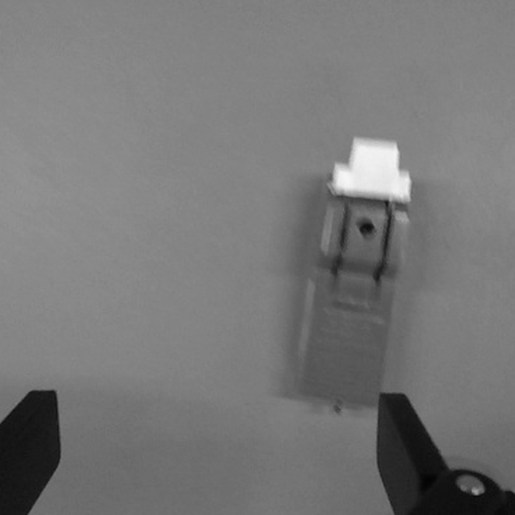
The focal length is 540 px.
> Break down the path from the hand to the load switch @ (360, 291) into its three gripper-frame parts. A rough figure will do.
0.07 metres to the right, 0.01 metres up, 0.12 metres forward.
